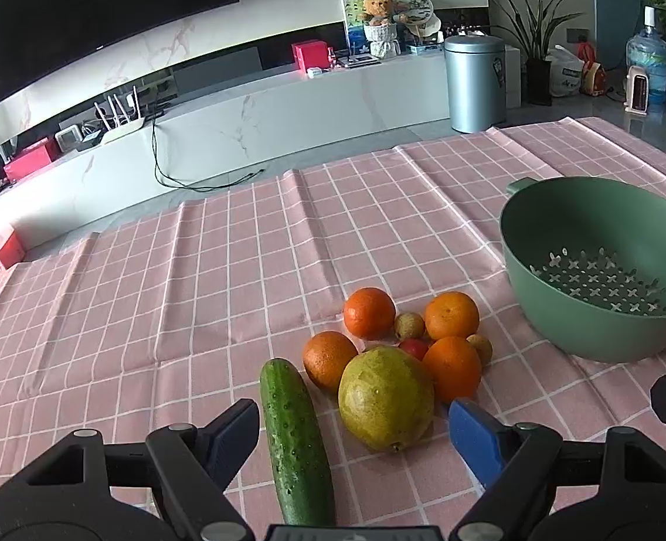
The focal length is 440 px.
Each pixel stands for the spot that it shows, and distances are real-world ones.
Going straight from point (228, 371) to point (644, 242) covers 409 millimeters.
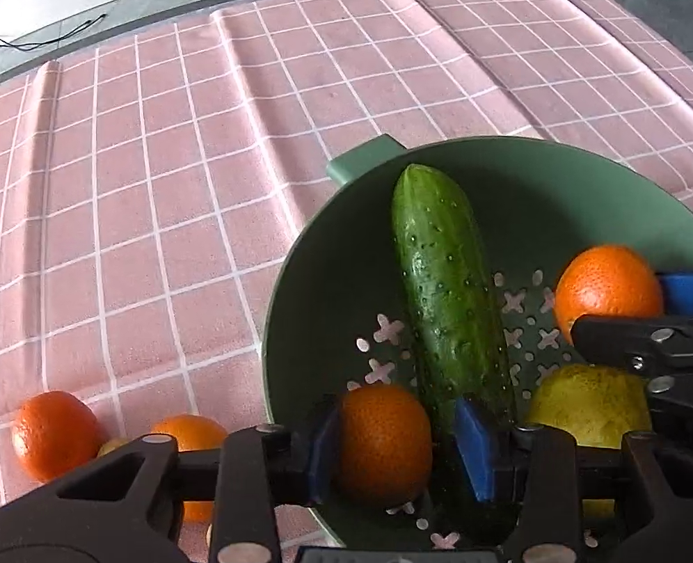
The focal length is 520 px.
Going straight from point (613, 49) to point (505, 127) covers 191 millimeters.
